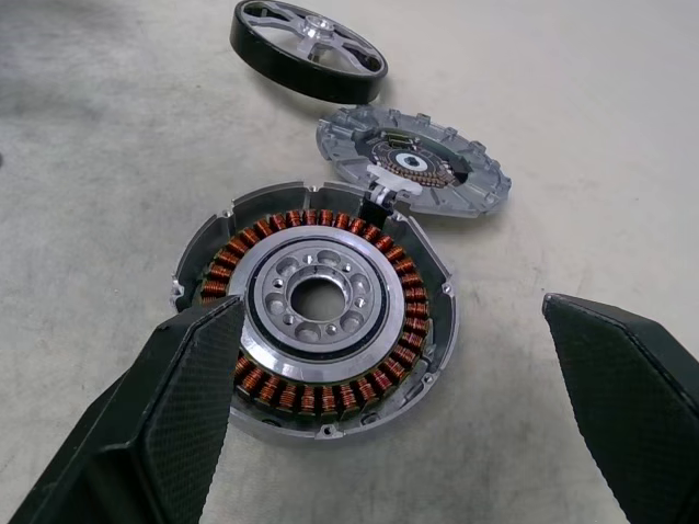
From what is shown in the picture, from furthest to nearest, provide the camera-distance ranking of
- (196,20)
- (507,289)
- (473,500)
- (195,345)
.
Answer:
(196,20) → (507,289) → (473,500) → (195,345)

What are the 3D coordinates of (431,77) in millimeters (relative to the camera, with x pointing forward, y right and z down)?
(279, 53, -119)

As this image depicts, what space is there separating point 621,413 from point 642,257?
0.177 m

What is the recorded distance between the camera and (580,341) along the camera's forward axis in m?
0.087

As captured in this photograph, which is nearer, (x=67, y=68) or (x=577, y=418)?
(x=577, y=418)

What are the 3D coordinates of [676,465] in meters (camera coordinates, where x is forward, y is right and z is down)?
(0.061, 0.046, 0.029)

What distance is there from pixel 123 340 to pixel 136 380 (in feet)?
0.315

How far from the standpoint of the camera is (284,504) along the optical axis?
12.8cm

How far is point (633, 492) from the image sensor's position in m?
0.070

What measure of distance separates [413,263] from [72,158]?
15.5cm

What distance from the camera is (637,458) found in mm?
69

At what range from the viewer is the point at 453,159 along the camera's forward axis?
21.5 cm

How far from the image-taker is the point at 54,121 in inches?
7.80

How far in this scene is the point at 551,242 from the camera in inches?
8.34

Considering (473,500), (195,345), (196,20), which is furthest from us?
(196,20)

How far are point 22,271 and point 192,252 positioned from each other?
6.6cm

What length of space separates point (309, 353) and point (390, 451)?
4.3 cm

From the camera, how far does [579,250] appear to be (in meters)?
0.211

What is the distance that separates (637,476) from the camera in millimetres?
69

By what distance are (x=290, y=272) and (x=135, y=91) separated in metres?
0.144

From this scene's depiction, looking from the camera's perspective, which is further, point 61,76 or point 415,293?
point 61,76

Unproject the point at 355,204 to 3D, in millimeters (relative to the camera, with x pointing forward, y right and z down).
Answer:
(174, 2, -23)
